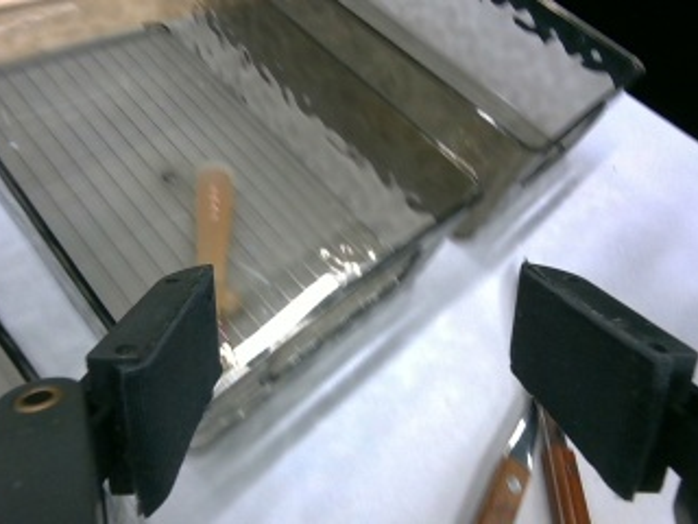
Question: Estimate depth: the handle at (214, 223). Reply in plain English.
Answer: Somewhere near 24.2 cm.

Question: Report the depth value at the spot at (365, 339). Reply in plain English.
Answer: Around 23.7 cm.

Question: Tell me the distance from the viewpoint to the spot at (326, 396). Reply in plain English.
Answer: Roughly 21.7 cm.

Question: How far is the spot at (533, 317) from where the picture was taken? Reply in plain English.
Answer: About 9.2 cm.

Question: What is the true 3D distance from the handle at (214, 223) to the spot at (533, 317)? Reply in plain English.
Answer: They're about 18.5 cm apart.

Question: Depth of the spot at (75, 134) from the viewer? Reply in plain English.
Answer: I'd estimate 25.7 cm.

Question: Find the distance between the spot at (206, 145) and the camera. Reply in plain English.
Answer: Estimated at 27.8 cm.

